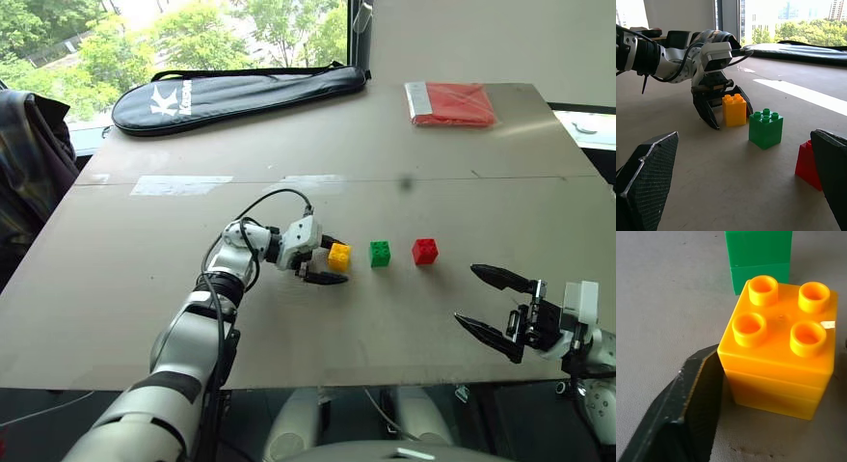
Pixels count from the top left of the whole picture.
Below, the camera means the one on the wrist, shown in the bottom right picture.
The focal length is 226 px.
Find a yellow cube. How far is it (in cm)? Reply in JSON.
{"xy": [781, 352], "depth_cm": 6.9}
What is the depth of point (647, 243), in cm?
16.7
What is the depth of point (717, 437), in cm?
8.6
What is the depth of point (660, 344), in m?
0.11
